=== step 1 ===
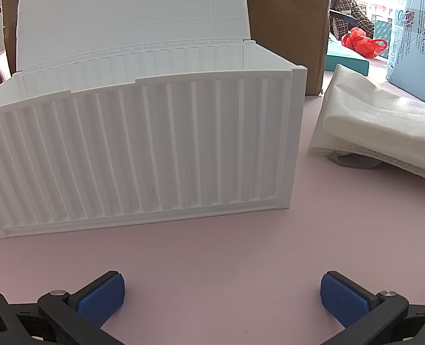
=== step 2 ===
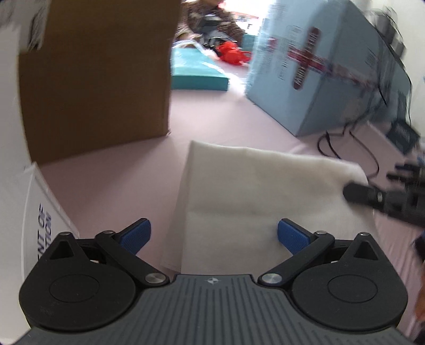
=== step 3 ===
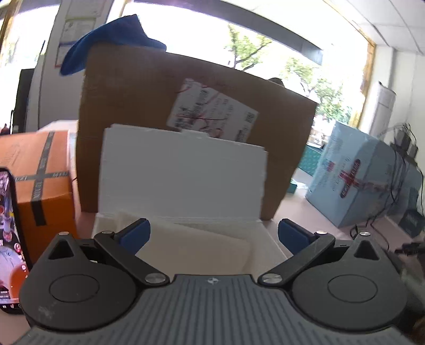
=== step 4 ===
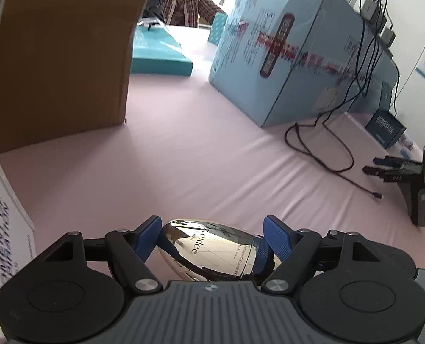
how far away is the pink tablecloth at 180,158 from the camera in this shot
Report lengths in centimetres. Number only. 27.3
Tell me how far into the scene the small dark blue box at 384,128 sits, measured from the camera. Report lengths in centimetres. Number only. 58.0
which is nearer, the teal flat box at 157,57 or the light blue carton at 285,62 light blue carton
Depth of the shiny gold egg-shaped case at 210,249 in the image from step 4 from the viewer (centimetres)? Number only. 13.3
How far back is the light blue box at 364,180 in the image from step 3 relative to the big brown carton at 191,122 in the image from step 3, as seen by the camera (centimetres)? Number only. 13.6
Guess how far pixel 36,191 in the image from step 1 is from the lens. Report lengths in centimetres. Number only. 16.8
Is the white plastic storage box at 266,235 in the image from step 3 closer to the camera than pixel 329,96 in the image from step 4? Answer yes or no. yes
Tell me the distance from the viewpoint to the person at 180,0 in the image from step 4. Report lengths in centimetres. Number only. 93.0
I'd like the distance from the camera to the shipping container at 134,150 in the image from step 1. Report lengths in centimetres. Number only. 16.4
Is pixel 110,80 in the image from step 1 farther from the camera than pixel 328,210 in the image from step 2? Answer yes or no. yes
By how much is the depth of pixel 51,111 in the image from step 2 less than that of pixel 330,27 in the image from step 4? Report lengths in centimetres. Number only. 11.0
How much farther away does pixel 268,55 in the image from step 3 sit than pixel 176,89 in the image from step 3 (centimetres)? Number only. 307.4
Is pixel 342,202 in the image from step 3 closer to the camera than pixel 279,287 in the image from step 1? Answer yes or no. no
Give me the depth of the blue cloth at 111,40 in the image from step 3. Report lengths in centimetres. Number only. 19.4
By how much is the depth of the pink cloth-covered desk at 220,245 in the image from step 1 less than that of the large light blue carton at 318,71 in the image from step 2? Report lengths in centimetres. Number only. 8.3
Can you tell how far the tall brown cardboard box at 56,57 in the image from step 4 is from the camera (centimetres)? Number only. 15.4
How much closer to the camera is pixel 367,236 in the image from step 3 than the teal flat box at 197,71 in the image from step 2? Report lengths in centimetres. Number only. 33.8
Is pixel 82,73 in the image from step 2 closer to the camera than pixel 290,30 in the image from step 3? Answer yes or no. yes
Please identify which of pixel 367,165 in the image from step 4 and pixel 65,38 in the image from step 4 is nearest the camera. pixel 65,38 in the image from step 4
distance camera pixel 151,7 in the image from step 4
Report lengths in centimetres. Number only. 53.4
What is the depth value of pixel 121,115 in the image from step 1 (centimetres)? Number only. 15.2
